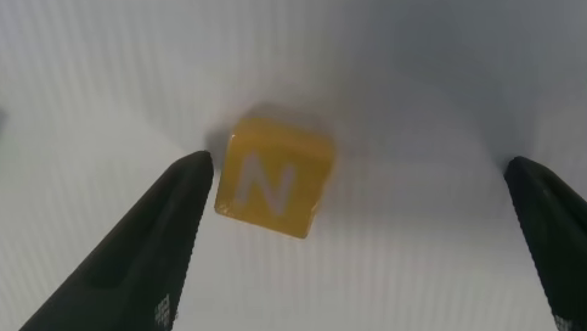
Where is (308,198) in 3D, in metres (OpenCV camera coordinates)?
(0.004, 0.010, 0.113)

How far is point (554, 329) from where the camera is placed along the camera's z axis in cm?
13.8

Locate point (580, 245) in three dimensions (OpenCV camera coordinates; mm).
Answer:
(64, 18, 81)

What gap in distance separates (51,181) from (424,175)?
0.126m

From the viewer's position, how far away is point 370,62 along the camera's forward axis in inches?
4.36

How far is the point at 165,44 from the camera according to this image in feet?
0.384

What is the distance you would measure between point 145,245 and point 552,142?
0.115 meters

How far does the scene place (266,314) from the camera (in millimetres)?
154

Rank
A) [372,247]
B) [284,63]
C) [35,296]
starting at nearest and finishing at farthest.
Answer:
[284,63]
[372,247]
[35,296]

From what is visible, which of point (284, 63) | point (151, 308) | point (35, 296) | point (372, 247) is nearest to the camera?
point (151, 308)

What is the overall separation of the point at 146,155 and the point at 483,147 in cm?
10.6

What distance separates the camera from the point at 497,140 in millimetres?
114

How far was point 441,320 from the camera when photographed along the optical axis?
0.143m

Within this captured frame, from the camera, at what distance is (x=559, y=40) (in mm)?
101

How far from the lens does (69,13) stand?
0.386 feet

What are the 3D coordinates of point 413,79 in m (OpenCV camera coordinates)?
(0.034, -0.024, 0.111)

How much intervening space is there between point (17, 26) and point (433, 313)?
16.4 centimetres

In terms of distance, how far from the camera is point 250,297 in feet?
0.496

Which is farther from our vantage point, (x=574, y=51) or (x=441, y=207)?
(x=441, y=207)

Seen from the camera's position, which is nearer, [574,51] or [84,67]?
[574,51]

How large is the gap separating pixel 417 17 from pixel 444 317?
0.107 meters

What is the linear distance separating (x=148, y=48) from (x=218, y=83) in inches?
0.85
